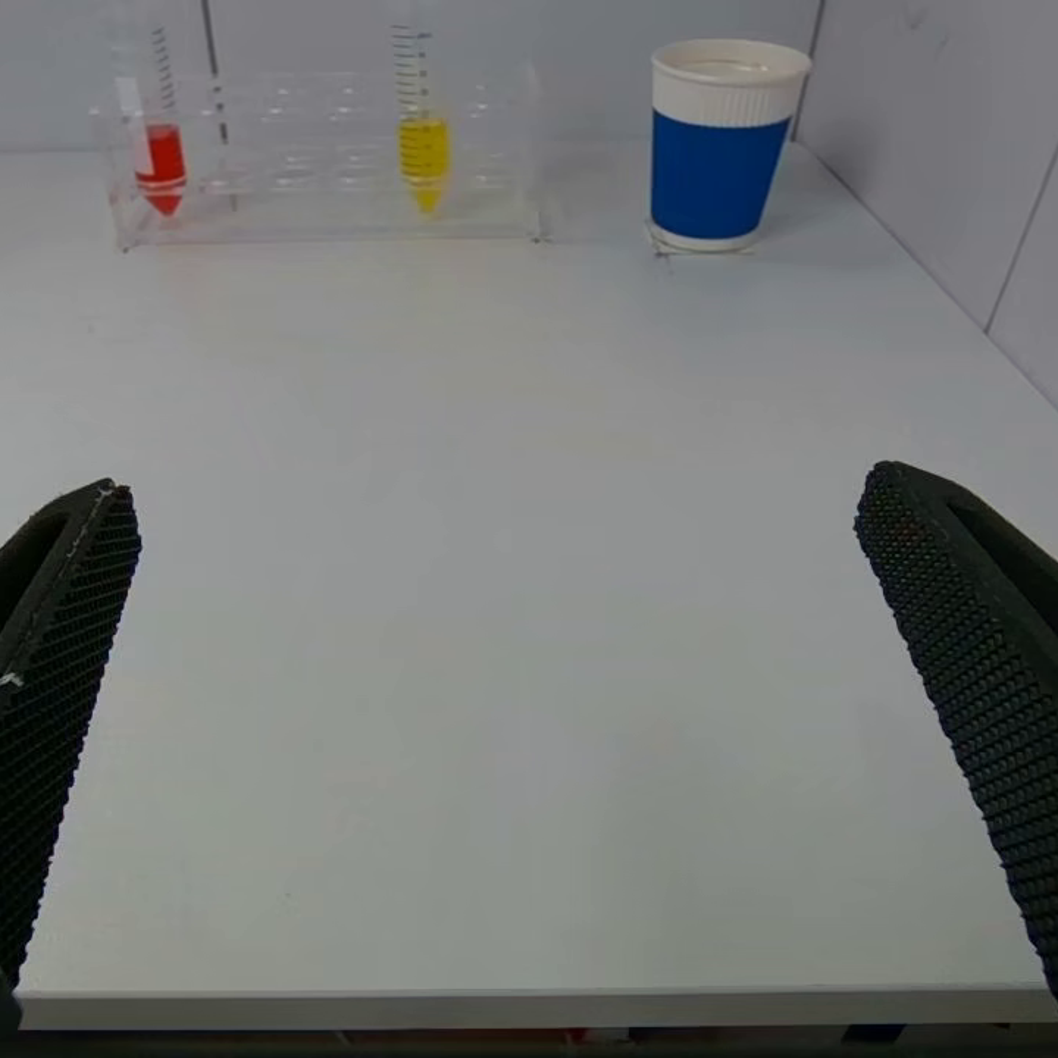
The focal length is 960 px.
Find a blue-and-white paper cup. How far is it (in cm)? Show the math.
Position in the image: (728, 83)
Edge pixels: (654, 144), (782, 147)
Apparent size = √((782 - 654)² + (147 - 144)²) = 128 px
Physical size ≈ 6.3 cm
Depth = focal length × physical size / apparent size = 960 × 6.3 / 128 = 47.2 cm
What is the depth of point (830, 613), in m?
0.300
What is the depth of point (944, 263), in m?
0.474
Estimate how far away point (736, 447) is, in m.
0.372
